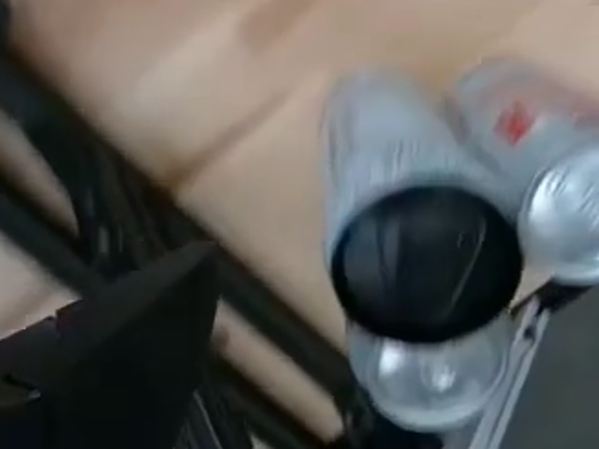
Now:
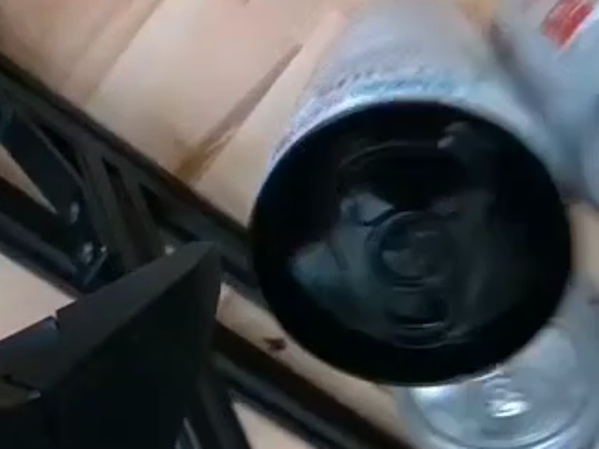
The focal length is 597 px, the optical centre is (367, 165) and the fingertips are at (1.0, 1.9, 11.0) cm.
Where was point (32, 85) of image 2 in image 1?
[51, 92]
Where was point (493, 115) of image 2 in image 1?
[487, 196]
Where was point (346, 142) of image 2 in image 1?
[401, 198]
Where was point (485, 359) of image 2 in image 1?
[451, 334]
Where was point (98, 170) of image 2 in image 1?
[110, 174]
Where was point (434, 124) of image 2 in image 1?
[454, 195]
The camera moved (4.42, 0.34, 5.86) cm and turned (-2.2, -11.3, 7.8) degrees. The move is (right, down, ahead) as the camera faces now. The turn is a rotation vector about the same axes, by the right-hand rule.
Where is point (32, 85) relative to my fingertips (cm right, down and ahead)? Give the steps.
Match in image 1: (51, 92)
Lens distortion: small
Corrected for the turn = (51, 92) rotated by (2.2, 11.3, -7.8) degrees = (180, 108)
Disparity in x = 180 - 32 = 148 px
Pixels from centre = 180 - 367 = -187 px
Depth = (focal length * move right - pixels from centre * move ahead) / disparity = (597 * 4.42 - (-187) * 5.86) / 148 = (2638.74 - (-1095.82)) / 148 = 3734.56 / 148 = 25.2 cm
Right of the camera ~ -14.3 cm
Down from the camera ~ -3.4 cm
From the fingertips = (right, down, depth) - fingertips = (-14.3, -3.4, 25.2) - (1.0, 1.9, 11.0) = (-15.3, -5.3, 14.2) cm
Would the fingertips close on that exact spot? no
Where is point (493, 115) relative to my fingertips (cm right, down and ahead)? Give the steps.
Match in image 1: (487, 196)
Lens distortion: small
Corrected for the turn = (487, 196) rotated by (2.2, 11.3, -7.8) degrees = (618, 148)
Disparity in x = 618 - 493 = 125 px
Pixels from centre = 618 - 367 = 251 px
Depth = (focal length * move right - pixels from centre * move ahead) / disparity = (597 * 4.42 - 251 * 5.86) / 125 = (2638.74 - 1470.86) / 125 = 1167.88 / 125 = 9.3 cm
Right of the camera = (x - centre x) * depth / focal length = (493 - 367) * 9.3 / 597 = 2.0 cm
Down from the camera = (y - centre y) * depth / focal length = (115 - 165) * 9.3 / 597 = -0.8 cm
From the fingertips = (right, down, depth) - fingertips = (2.0, -0.8, 9.3) - (1.0, 1.9, 11.0) = (1.0, -2.7, -1.7) cm
Would the fingertips close on that exact spot? no
